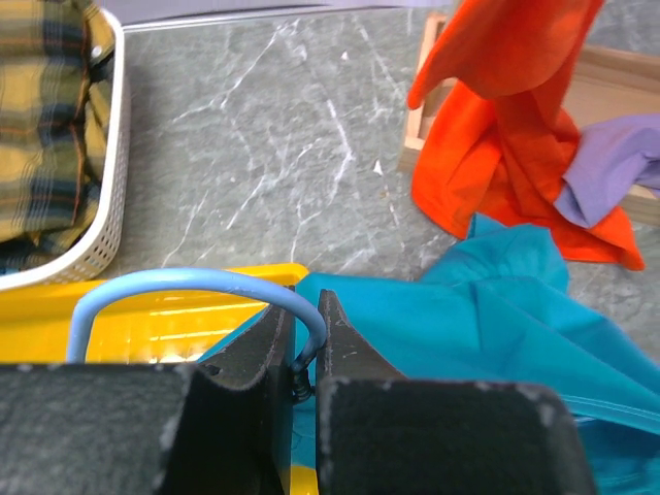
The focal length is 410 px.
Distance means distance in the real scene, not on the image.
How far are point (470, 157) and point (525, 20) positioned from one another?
225mm

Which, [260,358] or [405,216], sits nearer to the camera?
[260,358]

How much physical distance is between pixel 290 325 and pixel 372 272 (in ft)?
1.134

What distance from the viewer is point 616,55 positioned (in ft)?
1.757

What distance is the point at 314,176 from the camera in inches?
19.49

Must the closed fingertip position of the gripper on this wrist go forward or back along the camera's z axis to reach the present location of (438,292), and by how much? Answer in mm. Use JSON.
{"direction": "forward", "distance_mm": 207}

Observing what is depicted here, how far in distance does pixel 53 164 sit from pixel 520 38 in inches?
16.98

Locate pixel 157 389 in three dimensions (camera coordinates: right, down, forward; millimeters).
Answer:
(-14, 12, 33)

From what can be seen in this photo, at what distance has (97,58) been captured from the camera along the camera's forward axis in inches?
18.19

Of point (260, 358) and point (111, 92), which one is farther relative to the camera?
point (111, 92)

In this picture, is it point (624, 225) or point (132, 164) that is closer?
point (624, 225)

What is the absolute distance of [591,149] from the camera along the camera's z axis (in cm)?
42.5

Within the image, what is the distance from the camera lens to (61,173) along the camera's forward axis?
40.3 centimetres

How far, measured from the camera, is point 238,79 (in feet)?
1.809

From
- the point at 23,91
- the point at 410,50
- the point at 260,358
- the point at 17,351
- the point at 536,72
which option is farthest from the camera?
the point at 410,50

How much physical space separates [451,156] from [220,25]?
405 millimetres

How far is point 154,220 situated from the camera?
18.15 inches

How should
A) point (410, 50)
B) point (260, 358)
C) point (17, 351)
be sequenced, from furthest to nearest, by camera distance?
point (410, 50) > point (17, 351) > point (260, 358)

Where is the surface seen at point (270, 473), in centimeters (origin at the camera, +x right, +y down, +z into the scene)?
(-1.0, 4.0, 7.2)

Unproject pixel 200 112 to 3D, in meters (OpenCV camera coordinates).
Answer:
(-0.167, -0.179, 0.525)

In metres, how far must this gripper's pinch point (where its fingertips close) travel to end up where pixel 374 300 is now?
0.205

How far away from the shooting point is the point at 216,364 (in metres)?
0.079

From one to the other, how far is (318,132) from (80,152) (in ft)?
0.891

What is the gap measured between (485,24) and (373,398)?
0.235 metres

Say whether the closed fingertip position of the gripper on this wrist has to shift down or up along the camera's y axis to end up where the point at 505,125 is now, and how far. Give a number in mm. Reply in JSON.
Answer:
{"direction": "up", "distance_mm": 138}

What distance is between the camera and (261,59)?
56.8cm

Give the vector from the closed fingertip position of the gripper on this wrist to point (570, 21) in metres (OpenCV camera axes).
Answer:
(0.137, -0.141, 0.066)
